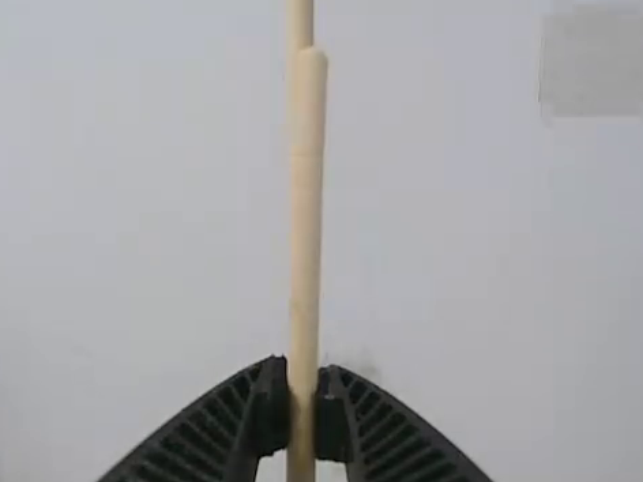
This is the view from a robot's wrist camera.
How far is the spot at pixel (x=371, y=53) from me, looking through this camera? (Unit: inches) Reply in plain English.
The depth of the spot at pixel (x=371, y=53) is 15 in.
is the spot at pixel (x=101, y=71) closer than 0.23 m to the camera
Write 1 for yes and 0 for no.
0
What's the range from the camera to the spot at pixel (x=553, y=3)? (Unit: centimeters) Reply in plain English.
Seen from the camera, the spot at pixel (x=553, y=3) lies at a depth of 34 cm.
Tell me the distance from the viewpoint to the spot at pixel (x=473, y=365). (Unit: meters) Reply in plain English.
The distance from the camera to the spot at pixel (x=473, y=365) is 0.39 m.
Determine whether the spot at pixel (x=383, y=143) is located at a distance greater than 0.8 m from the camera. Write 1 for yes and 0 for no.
0
